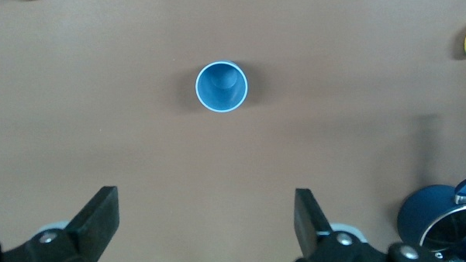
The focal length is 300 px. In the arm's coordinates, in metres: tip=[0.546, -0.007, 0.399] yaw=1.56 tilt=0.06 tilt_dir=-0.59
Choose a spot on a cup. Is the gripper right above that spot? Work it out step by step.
Cup: at (221, 81)
Where the gripper would land: (228, 83)
Offset right in the picture ≈ -0.013 m
Offset up in the picture ≈ 0.003 m
Picture right, in the arm's axes = (cos(yaw), sin(yaw)) = (cos(1.56), sin(1.56)) = (0.011, 1.000)
Picture up, in the arm's axes = (-sin(yaw), cos(yaw)) = (-1.000, 0.011)
Move = offset right × picture right + offset up × picture up = -0.013 × (0.011, 1.000) + 0.003 × (-1.000, 0.011) = (-0.003, -0.013) m
New position = tip + move = (0.546, -0.007) + (-0.003, -0.013) = (0.543, -0.020) m
Distance to move = √((-0.003)² + (-0.013)²) = 0.013 m
Lined up (within 0.02 m)? 0.013 < 0.02, so yes
